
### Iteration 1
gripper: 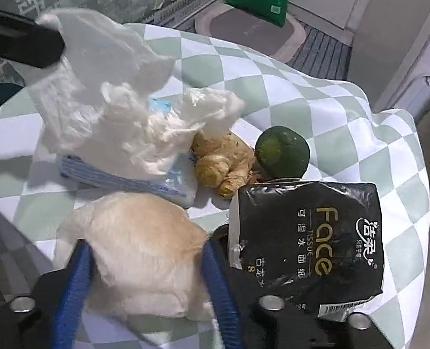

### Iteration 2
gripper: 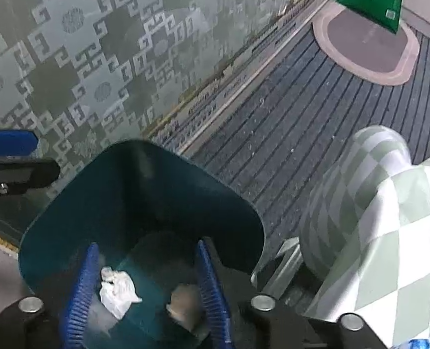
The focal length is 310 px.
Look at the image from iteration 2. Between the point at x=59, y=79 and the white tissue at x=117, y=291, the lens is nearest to the point at x=59, y=79.
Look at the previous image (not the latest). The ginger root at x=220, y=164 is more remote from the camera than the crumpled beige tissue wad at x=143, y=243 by 4.5cm.
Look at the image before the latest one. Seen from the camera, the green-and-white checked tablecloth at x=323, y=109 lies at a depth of 20.6cm.
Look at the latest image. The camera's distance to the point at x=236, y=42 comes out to 60.9cm.
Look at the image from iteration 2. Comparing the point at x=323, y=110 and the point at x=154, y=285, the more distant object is the point at x=323, y=110.
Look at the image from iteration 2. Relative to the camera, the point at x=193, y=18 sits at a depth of 43.6cm.
